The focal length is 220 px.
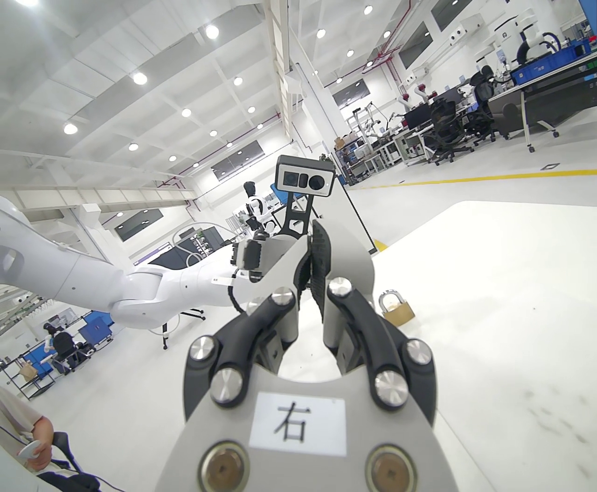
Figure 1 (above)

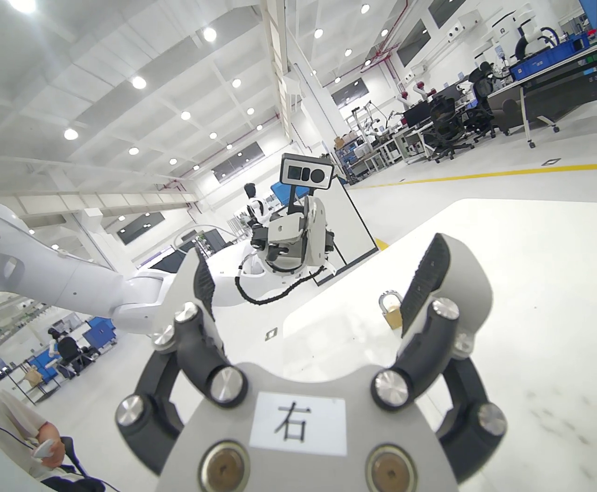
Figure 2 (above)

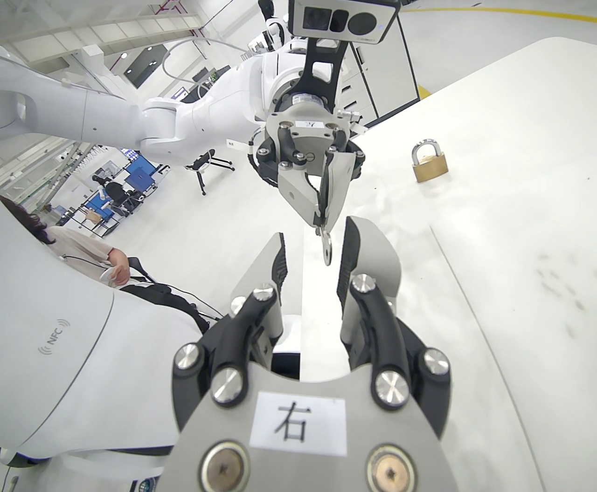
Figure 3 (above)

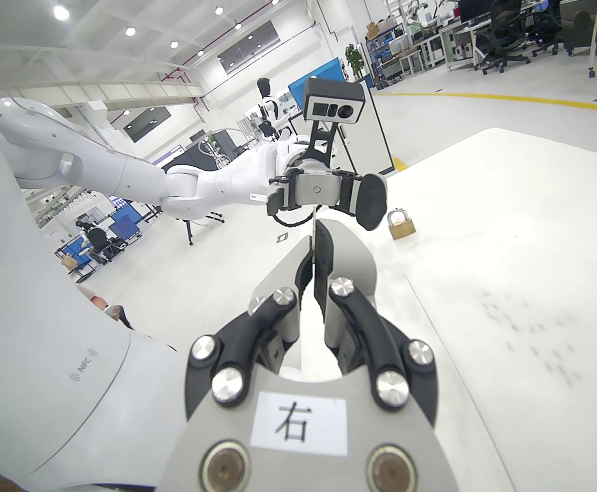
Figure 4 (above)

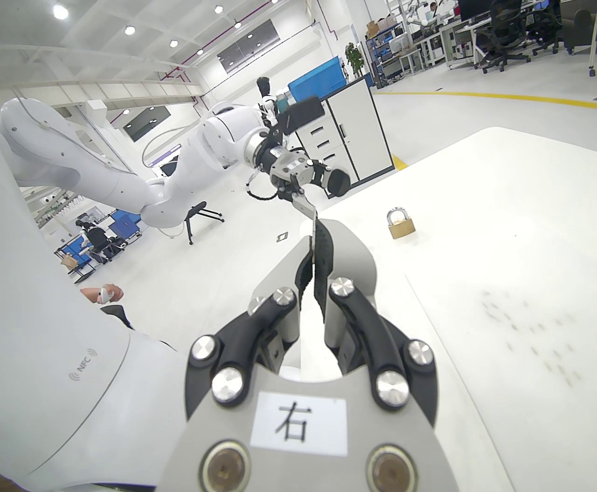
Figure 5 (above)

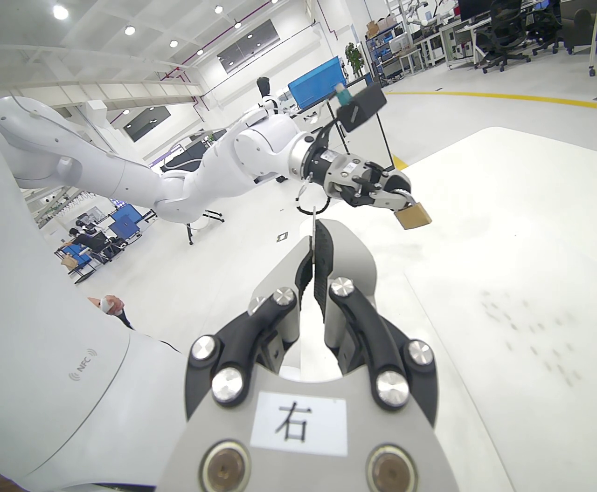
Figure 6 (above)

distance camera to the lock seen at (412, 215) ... 1.1 feet.
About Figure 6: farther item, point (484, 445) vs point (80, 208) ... Point (80, 208).
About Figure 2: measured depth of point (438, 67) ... 16.5 feet.
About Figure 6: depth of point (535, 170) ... 1.2 feet.
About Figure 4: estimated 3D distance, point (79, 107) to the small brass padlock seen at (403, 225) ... 21.2 feet.
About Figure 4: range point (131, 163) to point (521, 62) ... 14.2 feet.
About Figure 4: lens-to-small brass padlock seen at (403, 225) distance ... 1.4 feet.
